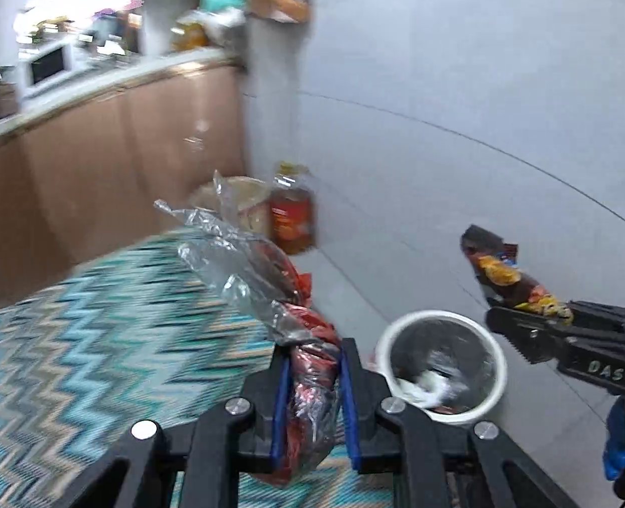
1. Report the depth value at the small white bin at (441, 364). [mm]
about 601 mm
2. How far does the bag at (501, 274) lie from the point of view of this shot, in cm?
about 16.7 cm
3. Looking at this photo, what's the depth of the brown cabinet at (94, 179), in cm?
about 96.2 cm
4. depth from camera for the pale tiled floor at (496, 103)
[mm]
about 385 mm
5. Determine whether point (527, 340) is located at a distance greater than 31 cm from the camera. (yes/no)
no
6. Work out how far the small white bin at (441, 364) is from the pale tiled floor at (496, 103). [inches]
about 20.9 in
